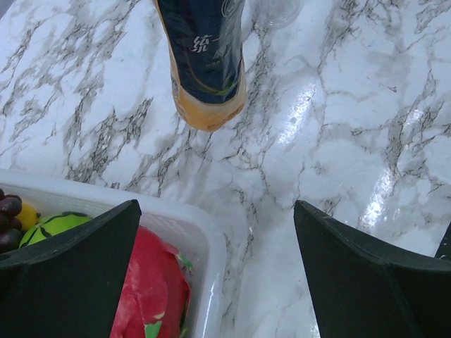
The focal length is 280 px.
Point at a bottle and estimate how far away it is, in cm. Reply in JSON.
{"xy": [202, 28], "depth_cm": 14.6}
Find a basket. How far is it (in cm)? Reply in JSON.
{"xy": [184, 225], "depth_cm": 23.0}
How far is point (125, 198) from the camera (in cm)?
23.2
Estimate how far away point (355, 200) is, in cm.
30.2
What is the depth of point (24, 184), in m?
0.253
